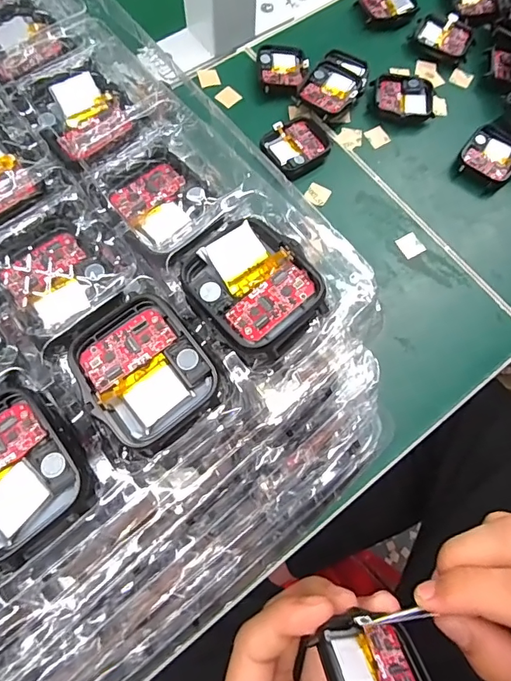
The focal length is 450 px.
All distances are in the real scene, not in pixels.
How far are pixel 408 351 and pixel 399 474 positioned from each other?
427 mm

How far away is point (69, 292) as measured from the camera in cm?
16.6

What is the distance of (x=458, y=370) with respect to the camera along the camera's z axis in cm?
27.7

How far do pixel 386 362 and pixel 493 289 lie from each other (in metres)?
0.089

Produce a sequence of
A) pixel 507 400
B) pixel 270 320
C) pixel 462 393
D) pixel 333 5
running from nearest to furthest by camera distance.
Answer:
pixel 270 320 → pixel 462 393 → pixel 333 5 → pixel 507 400

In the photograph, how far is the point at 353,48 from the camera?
1.130ft

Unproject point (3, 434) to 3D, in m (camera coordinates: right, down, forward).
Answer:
(-0.078, 0.029, 0.138)

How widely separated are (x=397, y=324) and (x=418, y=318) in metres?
0.015

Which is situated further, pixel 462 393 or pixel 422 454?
pixel 422 454

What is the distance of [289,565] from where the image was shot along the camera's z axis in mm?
719

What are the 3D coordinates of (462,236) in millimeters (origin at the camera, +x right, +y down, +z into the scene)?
(140, -71, 302)

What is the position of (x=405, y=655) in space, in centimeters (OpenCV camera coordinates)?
(6.1, 12.9, 19.2)

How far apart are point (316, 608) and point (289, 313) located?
4.89 inches

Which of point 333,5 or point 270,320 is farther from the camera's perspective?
point 333,5

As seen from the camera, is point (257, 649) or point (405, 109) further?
point (405, 109)

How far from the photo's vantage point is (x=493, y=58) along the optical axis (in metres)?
0.334

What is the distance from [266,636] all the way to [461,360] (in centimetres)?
18.7

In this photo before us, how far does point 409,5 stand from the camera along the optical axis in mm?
347

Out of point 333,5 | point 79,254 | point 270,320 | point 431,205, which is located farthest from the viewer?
point 333,5

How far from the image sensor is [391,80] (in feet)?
1.080

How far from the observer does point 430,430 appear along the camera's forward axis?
10.35 inches

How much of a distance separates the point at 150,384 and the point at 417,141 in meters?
0.288

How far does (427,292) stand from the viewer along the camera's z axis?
0.287m
